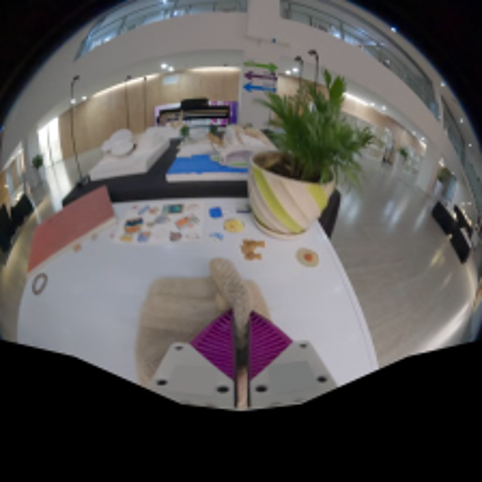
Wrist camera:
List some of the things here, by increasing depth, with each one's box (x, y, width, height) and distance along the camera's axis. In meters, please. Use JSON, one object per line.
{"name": "potted green plant", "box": [247, 71, 127, 166], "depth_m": 0.294}
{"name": "round beige coaster", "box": [297, 247, 21, 20], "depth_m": 0.375}
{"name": "sticker sheet", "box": [114, 200, 90, 45], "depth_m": 0.414}
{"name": "small blue object", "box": [209, 207, 13, 12], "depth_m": 0.453}
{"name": "blue folded cloth", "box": [168, 155, 79, 19], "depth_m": 0.667}
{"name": "white pillow", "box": [112, 140, 21, 17], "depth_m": 0.671}
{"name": "white pillow", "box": [110, 129, 23, 13], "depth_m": 0.681}

